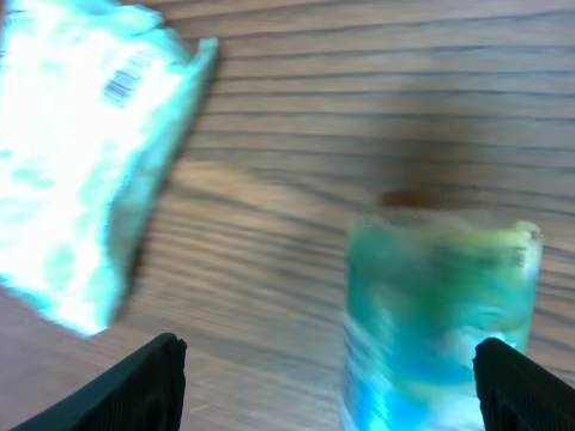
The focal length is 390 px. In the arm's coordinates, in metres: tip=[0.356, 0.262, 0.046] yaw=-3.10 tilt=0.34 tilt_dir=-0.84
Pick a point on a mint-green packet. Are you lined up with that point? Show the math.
Mint-green packet: pixel (443, 267)
Going straight down, the gripper lands at: (372, 284)
Offset right in the picture: about 0.024 m
Offset up in the picture: about 0.017 m
Picture right, in the arm's axes = (cos(yaw), sin(yaw)) = (cos(-3.10), sin(-3.10)) = (-0.999, -0.042)
Picture up, in the arm's axes = (-sin(yaw), cos(yaw)) = (0.042, -0.999)
Move = offset right * picture right + offset up * picture up = 0.024 * (-0.999, -0.042) + 0.017 * (0.042, -0.999) = (-0.023, -0.018) m
New position = tip + move = (0.356, 0.262) + (-0.023, -0.018) = (0.333, 0.244) m
Length of the move = sqrt((-0.023)^2 + (-0.018)^2) = 0.029 m
Lined up (within 0.02 m)? 0.029 >= 0.02, so no
